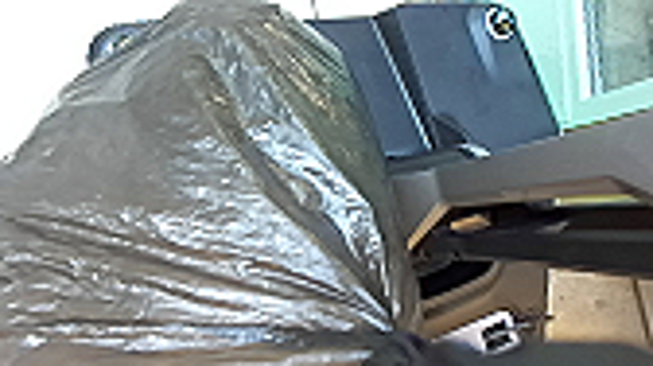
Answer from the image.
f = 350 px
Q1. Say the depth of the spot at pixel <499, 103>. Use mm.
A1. Approximately 543 mm.

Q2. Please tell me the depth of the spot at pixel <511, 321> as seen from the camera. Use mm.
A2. Approximately 469 mm.

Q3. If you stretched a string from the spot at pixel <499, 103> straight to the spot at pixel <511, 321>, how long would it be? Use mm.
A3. Approximately 317 mm.

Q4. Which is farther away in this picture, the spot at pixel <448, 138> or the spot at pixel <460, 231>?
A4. The spot at pixel <448, 138>.

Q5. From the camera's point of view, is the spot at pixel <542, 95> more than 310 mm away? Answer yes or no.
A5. Yes.

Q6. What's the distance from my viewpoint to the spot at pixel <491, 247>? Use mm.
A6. Approximately 246 mm.

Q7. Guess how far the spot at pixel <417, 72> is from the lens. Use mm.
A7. Approximately 518 mm.

